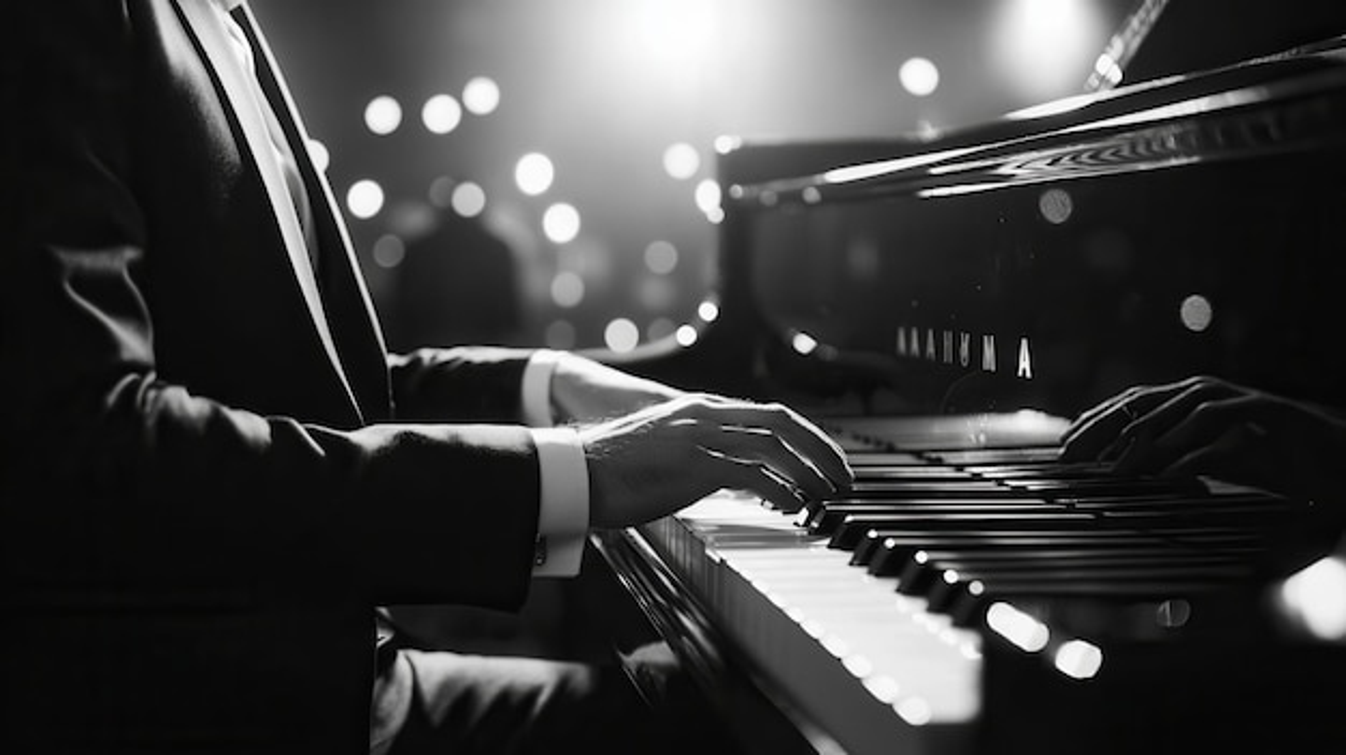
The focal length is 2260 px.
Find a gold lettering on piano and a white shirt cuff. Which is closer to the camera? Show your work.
Gold lettering on piano: at (960, 349), depth ~ 144.7 cm
White shirt cuff: at (562, 502), depth ~ 120.6 cm
Comparison: 120.6 < 144.7
Closer to the camera: white shirt cuff
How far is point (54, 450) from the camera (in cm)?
114.6
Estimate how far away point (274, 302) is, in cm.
125.2
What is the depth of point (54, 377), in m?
1.141
